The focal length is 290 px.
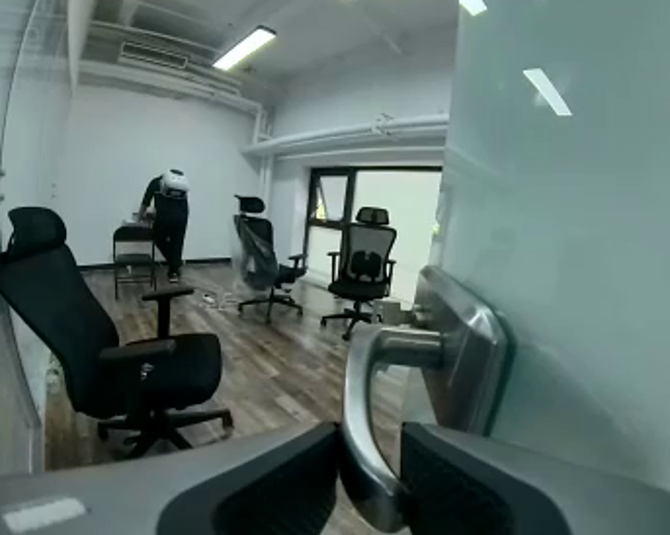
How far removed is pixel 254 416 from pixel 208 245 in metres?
3.656

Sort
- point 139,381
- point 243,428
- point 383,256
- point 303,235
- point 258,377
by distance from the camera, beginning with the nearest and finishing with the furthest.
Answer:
point 139,381, point 243,428, point 258,377, point 383,256, point 303,235

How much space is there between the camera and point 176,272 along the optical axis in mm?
3606

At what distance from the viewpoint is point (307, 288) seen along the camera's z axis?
3.981m

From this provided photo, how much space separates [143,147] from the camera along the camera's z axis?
12.207ft

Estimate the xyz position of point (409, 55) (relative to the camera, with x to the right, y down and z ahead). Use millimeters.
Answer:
(774, -2380, 2831)

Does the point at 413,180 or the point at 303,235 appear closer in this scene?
the point at 413,180

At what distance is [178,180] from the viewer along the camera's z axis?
3.314 meters

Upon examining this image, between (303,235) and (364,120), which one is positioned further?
(303,235)

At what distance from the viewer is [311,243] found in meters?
4.643

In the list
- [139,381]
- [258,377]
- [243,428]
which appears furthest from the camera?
[258,377]

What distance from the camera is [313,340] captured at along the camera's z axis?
8.098 ft

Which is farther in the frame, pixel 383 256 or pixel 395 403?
pixel 383 256

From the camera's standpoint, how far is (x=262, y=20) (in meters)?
2.806

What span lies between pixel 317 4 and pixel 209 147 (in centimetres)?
261.9

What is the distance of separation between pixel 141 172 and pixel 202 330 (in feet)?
9.246

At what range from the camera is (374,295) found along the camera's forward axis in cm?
256.5

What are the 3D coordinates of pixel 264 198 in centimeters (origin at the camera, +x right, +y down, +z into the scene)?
(-117.9, -115.4, 484.5)

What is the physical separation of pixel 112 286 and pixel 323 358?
2.863 metres

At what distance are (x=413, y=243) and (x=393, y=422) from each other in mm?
2325

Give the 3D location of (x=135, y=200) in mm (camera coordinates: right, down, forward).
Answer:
(-2846, -961, 3817)

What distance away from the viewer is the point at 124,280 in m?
3.366

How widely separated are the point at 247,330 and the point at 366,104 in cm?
287.7
